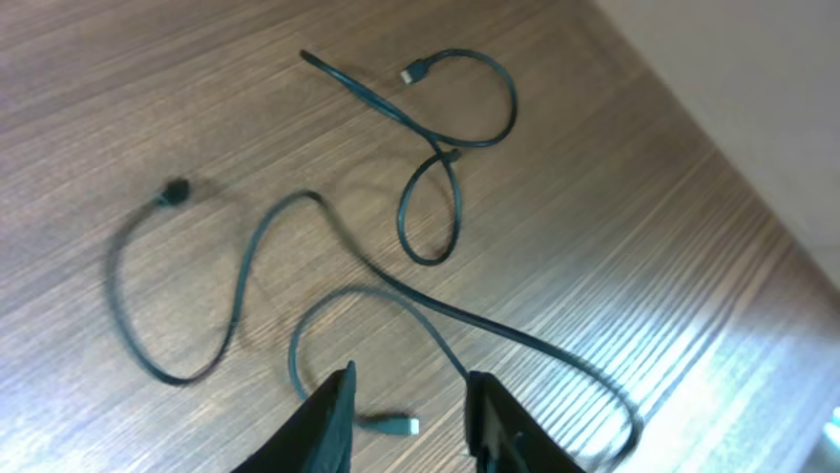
Input: how far do I still have to push forward to be even with the small plug located at (x=412, y=74)
Give it in centimeters. Round it. Use a full sentence.
Output: Along where the gripper points, the separation between its tips and the small plug located at (x=412, y=74) is 38 cm.
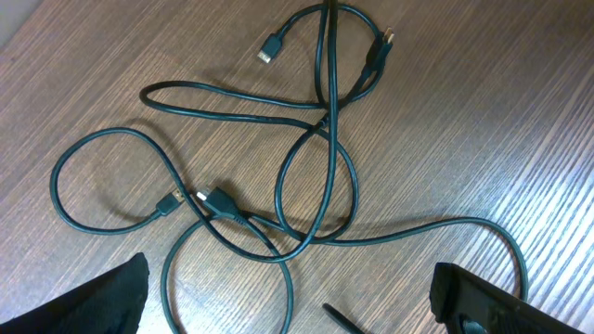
Input: how far do I still have to push forward to be even with the smaller plug located at (x=170, y=202)
Give it in centimeters. Round it. Use a full sentence.
Output: Along where the gripper points, the separation between its tips and the smaller plug located at (x=170, y=202) is 18 cm.
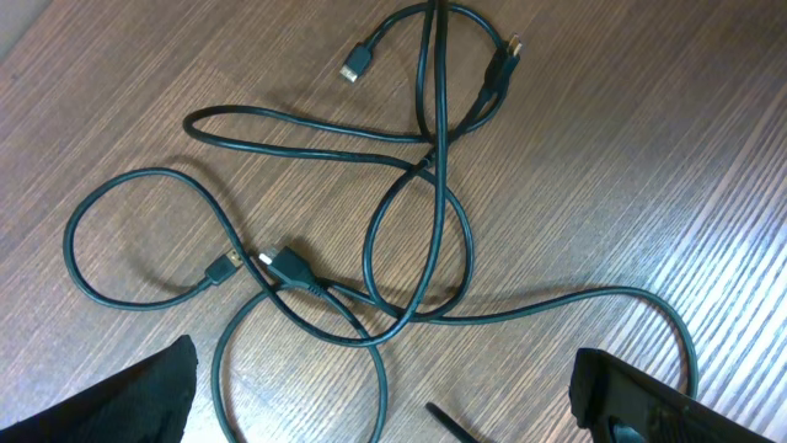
Input: how far do I still have to push forward to be even with the small plug located at (x=359, y=59)
Give it in centimeters. Round it. Use a full sentence.
Output: Along where the gripper points, the separation between its tips and the small plug located at (x=359, y=59) is 25 cm.
